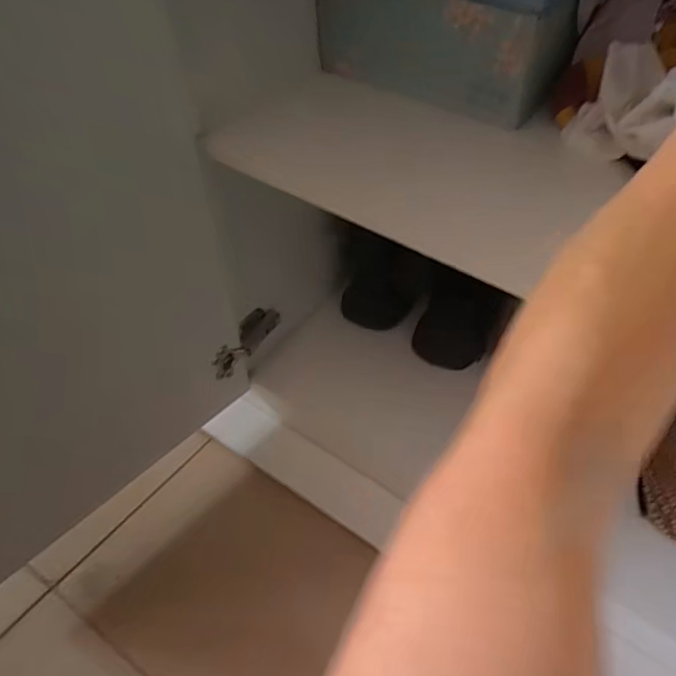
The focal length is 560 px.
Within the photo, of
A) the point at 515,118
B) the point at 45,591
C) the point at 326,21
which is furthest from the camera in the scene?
the point at 45,591

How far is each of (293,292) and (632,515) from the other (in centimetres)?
55.4

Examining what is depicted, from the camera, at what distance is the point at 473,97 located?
61.2 centimetres

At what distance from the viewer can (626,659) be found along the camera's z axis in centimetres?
62.8

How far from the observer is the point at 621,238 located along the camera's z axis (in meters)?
0.201

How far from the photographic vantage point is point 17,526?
0.672 metres

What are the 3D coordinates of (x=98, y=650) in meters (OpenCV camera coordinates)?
(-0.312, 0.411, 0.736)

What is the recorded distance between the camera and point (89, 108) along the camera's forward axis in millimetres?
575

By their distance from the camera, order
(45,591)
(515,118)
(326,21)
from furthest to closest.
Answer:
1. (45,591)
2. (326,21)
3. (515,118)

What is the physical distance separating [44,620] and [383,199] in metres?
0.673

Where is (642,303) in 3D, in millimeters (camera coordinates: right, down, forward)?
(105, -12, 186)

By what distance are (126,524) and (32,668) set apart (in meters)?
0.193

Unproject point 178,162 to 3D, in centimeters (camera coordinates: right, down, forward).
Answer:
(-19.1, -21.2, 70.9)

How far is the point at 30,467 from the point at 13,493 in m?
0.033

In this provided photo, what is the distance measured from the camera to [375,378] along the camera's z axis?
0.907 m

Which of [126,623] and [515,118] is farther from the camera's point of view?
[126,623]

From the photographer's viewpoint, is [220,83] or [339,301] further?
[339,301]

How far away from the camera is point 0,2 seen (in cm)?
49.1

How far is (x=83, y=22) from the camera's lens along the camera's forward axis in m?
0.583

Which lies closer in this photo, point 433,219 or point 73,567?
point 433,219

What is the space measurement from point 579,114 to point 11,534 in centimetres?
79.1

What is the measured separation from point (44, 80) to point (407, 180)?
13.70 inches

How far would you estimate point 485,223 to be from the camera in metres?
0.615
